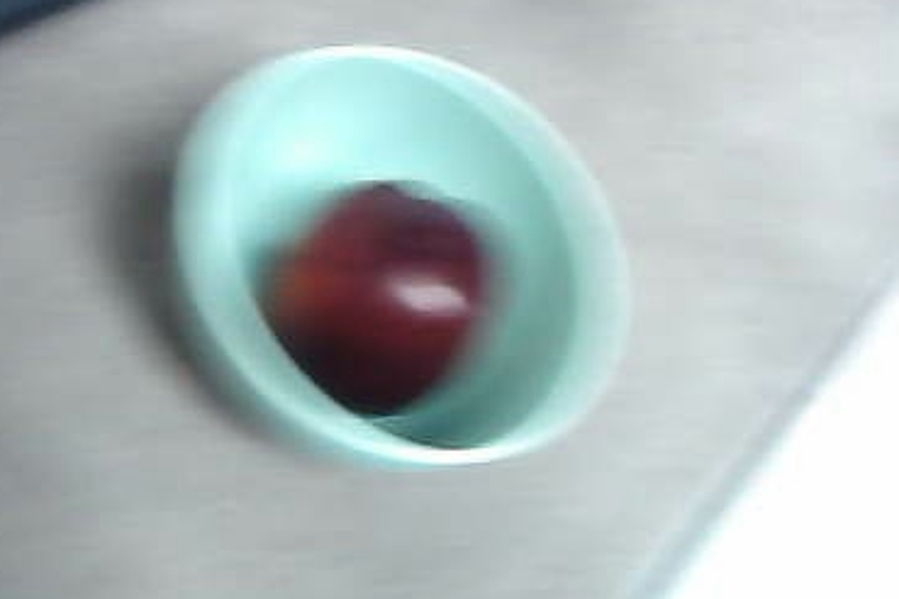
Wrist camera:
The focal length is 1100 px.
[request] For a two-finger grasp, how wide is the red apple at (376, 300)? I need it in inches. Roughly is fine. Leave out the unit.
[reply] 2
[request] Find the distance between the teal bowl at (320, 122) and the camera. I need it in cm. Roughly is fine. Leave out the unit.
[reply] 32
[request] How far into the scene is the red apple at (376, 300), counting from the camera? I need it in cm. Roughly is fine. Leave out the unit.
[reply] 28
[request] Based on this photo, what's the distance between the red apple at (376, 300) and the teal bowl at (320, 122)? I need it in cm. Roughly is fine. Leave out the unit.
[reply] 7
